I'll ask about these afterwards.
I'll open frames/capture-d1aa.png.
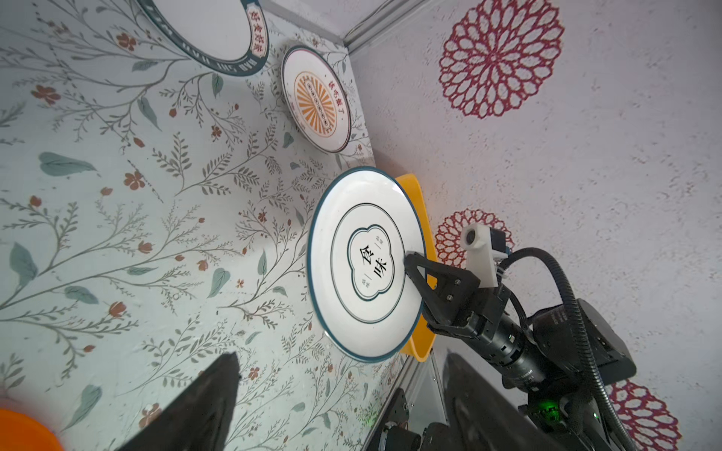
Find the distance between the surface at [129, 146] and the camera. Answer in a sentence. The camera is 24.3 cm from the surface at [129, 146].
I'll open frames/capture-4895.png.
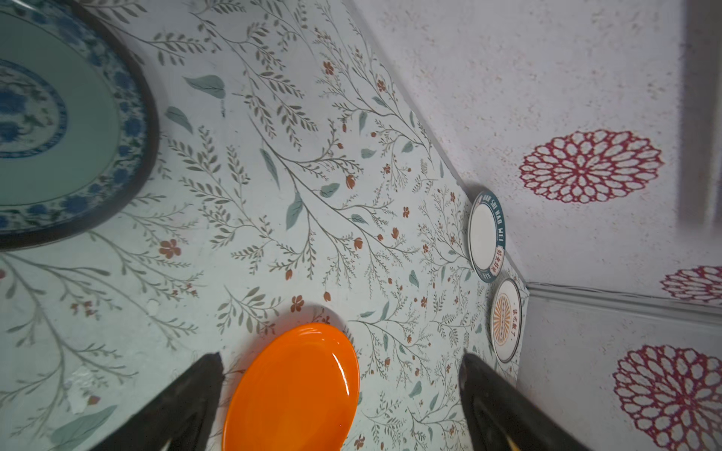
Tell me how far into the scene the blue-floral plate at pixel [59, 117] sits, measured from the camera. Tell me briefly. Somewhere near 16.4 cm.
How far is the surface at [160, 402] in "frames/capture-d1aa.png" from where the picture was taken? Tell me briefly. Around 23.4 cm.
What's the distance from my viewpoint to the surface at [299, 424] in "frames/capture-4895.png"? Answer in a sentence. I'd say 26.4 cm.
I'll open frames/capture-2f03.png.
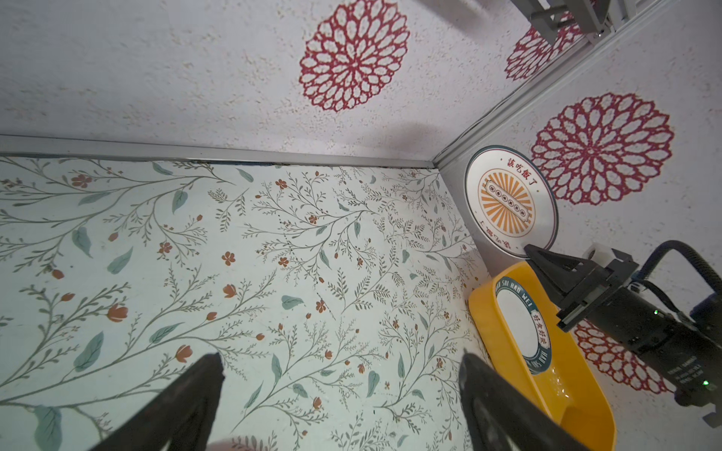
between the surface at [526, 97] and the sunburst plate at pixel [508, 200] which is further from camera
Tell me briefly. Looks like the surface at [526, 97].
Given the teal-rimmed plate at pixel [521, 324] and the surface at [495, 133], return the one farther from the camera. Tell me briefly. the surface at [495, 133]
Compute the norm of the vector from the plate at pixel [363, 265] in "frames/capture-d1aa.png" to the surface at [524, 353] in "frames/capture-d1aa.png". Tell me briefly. ~20.1 cm
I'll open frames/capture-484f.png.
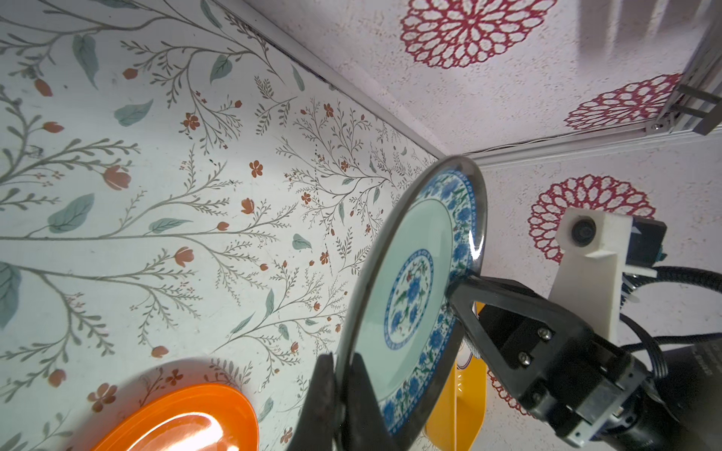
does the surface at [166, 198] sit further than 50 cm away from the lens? No.
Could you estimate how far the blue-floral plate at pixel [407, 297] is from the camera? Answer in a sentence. That's 14.0 cm.
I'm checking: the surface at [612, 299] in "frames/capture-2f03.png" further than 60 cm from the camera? No.
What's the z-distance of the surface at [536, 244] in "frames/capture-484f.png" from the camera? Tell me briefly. 63.8 cm.
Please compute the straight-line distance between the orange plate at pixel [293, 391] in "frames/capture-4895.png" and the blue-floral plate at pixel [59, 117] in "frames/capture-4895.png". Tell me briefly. roughly 27.9 cm
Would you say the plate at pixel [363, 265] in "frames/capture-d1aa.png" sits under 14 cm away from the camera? No.
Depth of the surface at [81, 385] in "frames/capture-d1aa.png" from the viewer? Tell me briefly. 19.7 cm or so.
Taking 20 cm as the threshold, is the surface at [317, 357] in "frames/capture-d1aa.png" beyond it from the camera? Yes.
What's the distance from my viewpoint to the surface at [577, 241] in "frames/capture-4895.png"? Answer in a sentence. The depth is 56.4 cm.
